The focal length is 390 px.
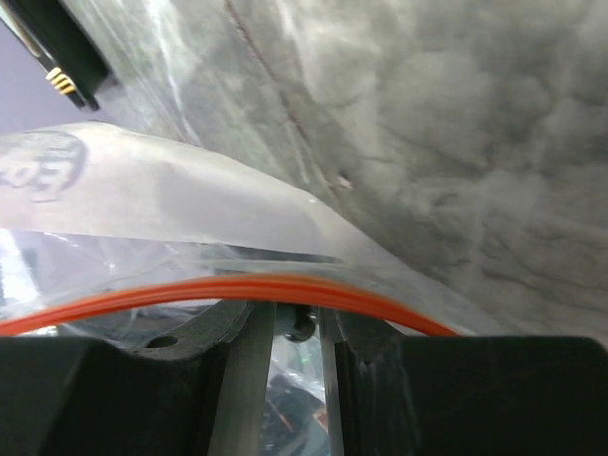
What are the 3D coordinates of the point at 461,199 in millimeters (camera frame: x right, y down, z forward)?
(27, -5, 66)

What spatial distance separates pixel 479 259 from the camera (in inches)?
2.91

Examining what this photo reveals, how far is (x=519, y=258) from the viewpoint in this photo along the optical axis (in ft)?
0.21

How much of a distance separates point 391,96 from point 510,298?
0.05 m

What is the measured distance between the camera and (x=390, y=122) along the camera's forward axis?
6.6 centimetres

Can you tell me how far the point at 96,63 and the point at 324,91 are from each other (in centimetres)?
23.7

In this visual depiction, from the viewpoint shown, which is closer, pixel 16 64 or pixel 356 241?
pixel 356 241

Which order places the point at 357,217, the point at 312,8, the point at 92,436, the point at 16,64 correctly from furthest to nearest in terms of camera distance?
1. the point at 16,64
2. the point at 357,217
3. the point at 312,8
4. the point at 92,436

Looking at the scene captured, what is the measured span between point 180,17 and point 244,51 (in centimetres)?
3.0

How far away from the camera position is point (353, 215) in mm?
107

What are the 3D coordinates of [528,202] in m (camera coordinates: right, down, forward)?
(0.032, -0.004, 0.054)

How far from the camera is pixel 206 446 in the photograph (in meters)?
0.07

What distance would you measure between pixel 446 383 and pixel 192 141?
198mm

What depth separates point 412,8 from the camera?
0.155ft

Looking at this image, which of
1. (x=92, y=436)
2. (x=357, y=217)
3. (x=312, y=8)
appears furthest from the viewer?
(x=357, y=217)

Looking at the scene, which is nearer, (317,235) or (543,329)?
(543,329)

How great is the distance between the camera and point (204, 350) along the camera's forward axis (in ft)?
0.22

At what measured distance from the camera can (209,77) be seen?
0.392 feet

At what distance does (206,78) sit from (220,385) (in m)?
0.09

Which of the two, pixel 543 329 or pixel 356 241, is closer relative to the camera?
pixel 543 329

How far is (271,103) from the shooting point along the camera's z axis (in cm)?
9.8

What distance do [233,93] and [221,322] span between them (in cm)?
6.6

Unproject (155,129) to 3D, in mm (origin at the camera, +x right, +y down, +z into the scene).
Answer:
(-108, -72, 280)
